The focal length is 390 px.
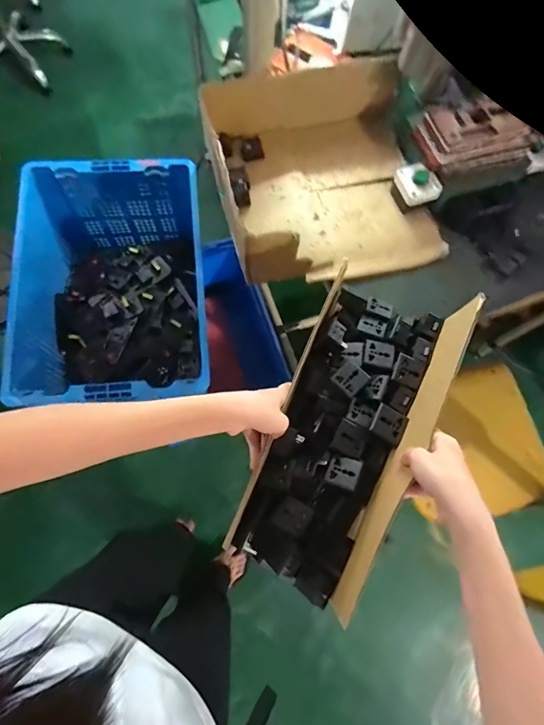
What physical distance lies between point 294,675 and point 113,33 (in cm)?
234.3

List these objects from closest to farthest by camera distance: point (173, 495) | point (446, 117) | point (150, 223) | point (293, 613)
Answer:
1. point (446, 117)
2. point (150, 223)
3. point (293, 613)
4. point (173, 495)

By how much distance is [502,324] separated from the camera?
128.6cm

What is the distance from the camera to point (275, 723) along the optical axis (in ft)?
3.647

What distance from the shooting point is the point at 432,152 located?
0.709m

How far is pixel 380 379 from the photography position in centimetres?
52.3

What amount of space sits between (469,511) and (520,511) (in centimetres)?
72.6

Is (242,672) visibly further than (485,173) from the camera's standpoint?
Yes

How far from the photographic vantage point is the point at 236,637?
1.239m

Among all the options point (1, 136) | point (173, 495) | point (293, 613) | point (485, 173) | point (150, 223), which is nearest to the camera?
point (485, 173)

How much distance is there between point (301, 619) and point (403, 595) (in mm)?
317

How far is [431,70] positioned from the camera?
0.735 m

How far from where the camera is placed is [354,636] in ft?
3.844

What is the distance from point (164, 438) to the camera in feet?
1.178

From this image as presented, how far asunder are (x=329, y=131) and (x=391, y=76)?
0.480 ft

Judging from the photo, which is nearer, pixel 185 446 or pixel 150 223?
pixel 150 223

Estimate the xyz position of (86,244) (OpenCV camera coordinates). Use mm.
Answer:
(-531, -339, 1109)

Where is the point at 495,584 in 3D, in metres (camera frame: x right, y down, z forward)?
(0.171, 0.169, 0.296)

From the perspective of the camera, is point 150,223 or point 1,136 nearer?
point 150,223

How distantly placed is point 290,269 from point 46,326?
0.636m

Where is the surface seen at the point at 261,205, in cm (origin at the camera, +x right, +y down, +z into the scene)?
(-2.0, -30.0, 74.3)

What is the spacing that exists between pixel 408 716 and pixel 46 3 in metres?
3.024

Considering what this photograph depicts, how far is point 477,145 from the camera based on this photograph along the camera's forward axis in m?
0.686
